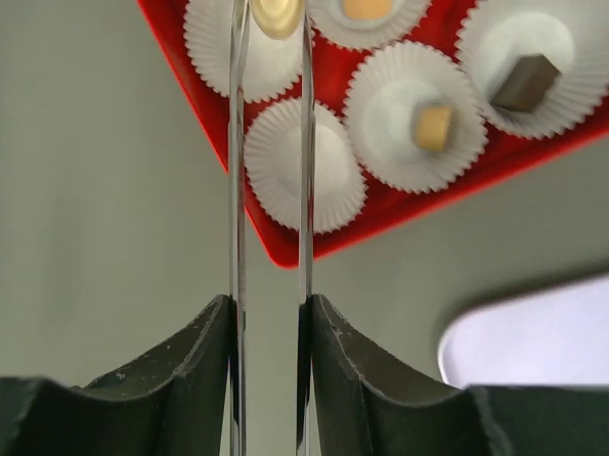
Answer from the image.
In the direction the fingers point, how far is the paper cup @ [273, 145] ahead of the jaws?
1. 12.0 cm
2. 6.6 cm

1

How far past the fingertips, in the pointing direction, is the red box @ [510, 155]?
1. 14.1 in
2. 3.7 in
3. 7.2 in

2

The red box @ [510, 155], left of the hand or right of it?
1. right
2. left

1

